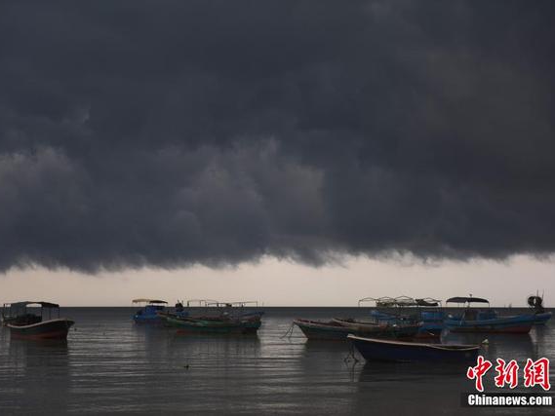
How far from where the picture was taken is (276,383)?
38.4 metres

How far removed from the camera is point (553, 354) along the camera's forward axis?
63.4 m

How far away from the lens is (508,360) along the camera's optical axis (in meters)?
56.2

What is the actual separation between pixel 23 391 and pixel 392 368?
908 inches

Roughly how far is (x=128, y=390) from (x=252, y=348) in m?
33.4

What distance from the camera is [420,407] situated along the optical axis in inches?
1201

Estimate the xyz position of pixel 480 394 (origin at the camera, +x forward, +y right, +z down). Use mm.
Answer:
(34548, 10250, 9419)

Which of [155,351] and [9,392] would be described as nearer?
[9,392]

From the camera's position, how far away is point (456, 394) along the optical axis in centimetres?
3450

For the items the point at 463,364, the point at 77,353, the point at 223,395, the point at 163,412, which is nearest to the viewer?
the point at 163,412

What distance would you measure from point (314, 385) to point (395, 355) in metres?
11.6

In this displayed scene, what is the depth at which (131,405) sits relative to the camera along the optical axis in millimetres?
30118

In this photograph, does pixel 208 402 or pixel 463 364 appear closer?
pixel 208 402

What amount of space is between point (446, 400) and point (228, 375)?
14.8 meters

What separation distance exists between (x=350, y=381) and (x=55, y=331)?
47.7 meters

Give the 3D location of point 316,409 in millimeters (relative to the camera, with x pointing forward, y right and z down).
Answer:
(29550, 1690, 8753)

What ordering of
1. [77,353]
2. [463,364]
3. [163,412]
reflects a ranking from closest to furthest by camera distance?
1. [163,412]
2. [463,364]
3. [77,353]

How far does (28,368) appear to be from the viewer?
46.7m

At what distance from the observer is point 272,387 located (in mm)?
36717

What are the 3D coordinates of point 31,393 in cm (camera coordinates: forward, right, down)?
(3446, -1248, 941)

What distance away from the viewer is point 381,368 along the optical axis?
4536 cm

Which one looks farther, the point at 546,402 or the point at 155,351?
the point at 155,351

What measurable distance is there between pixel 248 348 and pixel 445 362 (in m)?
25.4
